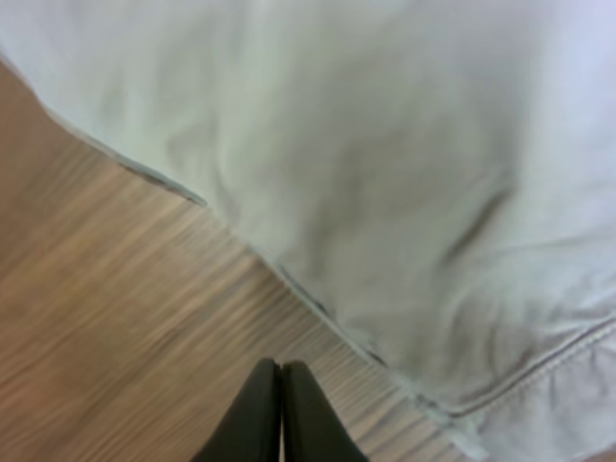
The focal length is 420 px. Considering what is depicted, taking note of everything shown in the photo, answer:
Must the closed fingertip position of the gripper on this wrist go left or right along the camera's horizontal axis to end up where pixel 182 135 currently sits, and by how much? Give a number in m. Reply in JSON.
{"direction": "left", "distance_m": 0.045}

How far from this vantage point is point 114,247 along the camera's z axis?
0.601 ft

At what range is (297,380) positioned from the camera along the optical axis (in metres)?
0.080

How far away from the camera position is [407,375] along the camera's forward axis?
0.198 meters

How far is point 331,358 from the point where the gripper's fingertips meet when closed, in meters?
0.108

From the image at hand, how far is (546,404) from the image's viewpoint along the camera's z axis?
7.77 inches

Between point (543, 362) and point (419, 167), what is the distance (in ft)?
0.343

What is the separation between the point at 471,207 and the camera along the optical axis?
180 millimetres

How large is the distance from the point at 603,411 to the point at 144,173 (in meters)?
0.233

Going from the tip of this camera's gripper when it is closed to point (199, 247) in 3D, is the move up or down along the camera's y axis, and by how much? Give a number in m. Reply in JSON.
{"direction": "up", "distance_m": 0.027}

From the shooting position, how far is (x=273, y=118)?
0.558 ft

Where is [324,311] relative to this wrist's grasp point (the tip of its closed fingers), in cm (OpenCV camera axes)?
(1.4, 0.2, 9.7)

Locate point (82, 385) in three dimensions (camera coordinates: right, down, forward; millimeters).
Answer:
(-112, 77, 199)

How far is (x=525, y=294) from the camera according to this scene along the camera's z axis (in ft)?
0.614

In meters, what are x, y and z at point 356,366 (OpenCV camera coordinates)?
(0.023, 0.064, 0.200)

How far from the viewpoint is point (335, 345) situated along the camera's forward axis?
0.197 meters

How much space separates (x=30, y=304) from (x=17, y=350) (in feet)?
0.087

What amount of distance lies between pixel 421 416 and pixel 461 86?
153 millimetres

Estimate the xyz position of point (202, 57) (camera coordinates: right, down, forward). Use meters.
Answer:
(-0.042, -0.069, 0.162)

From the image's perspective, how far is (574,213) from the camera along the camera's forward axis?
0.181 meters

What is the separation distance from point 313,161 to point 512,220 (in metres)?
0.087

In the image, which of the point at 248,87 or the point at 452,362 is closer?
the point at 248,87

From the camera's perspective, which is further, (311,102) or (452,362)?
(452,362)

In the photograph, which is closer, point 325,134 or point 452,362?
point 325,134

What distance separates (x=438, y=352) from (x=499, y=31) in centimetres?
13.7
